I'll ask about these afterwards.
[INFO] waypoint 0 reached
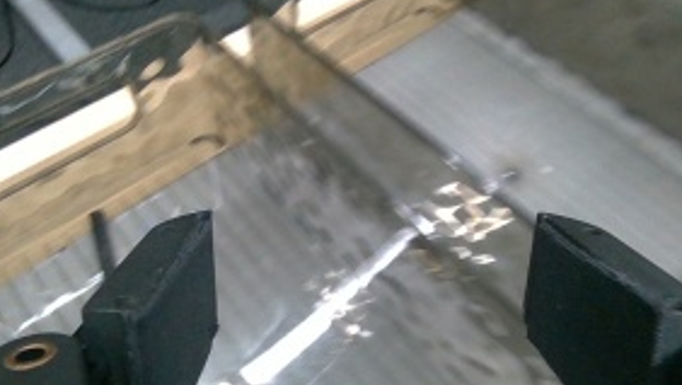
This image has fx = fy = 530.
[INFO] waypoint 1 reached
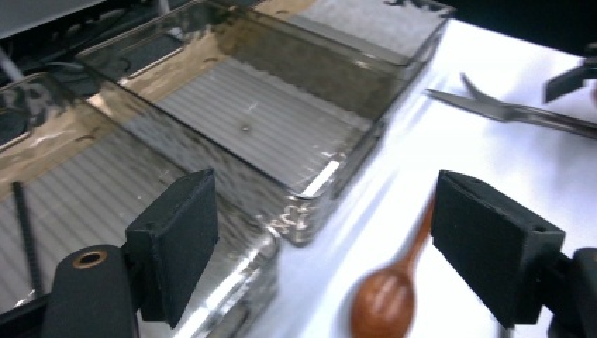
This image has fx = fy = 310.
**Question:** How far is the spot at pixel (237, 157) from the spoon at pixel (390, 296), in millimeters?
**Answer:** The spot at pixel (237, 157) and the spoon at pixel (390, 296) are 142 millimeters apart.

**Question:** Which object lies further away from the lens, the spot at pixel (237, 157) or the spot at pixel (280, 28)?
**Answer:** Comparing the spot at pixel (237, 157) with the spot at pixel (280, 28), the object at greater depth is the spot at pixel (280, 28).

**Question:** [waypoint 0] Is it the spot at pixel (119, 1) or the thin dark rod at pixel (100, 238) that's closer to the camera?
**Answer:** Between the spot at pixel (119, 1) and the thin dark rod at pixel (100, 238), the one closer to the camera is the thin dark rod at pixel (100, 238).

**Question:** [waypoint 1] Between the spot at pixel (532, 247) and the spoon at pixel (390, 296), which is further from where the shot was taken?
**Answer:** Of the spoon at pixel (390, 296) and the spot at pixel (532, 247), the more distant from the viewpoint is the spoon at pixel (390, 296).

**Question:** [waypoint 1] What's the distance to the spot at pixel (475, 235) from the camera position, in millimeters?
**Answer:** The estimated depth of the spot at pixel (475, 235) from the camera is 79 millimeters.

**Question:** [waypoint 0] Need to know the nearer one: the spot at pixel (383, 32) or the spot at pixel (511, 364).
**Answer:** From the camera's viewpoint, the closer of the spot at pixel (383, 32) and the spot at pixel (511, 364) is the spot at pixel (511, 364).

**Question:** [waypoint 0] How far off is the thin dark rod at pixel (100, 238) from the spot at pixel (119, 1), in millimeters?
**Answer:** In the real scene, the spot at pixel (119, 1) and the thin dark rod at pixel (100, 238) are separated by 1355 millimeters, point to point.

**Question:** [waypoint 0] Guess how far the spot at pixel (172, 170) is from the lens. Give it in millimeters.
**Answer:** The estimated depth of the spot at pixel (172, 170) from the camera is 268 millimeters.

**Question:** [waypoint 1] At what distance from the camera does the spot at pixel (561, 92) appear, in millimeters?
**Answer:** The distance from the camera to the spot at pixel (561, 92) is 308 millimeters.

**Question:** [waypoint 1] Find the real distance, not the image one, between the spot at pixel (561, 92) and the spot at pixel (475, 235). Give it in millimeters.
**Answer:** Going straight from the spot at pixel (561, 92) to the spot at pixel (475, 235) covers 333 millimeters.

